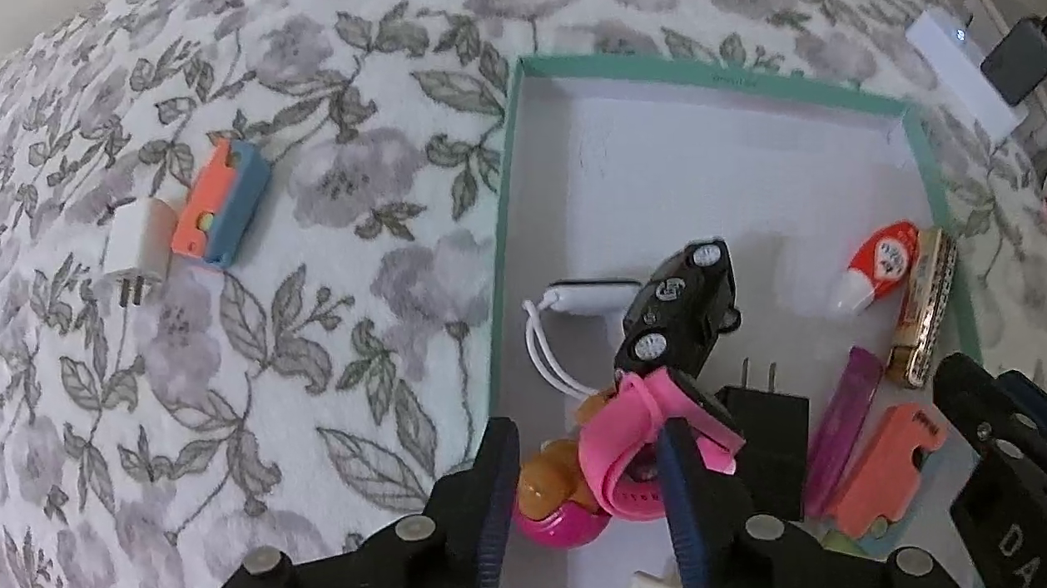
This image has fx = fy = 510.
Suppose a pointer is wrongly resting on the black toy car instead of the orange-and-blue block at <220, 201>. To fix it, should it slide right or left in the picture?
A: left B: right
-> A
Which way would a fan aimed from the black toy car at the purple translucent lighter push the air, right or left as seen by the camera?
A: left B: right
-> B
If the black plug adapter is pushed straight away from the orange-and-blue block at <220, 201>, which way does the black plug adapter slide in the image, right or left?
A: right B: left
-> A
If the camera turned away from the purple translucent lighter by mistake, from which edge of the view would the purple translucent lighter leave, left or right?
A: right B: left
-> A
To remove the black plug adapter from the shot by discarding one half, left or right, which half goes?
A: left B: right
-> B
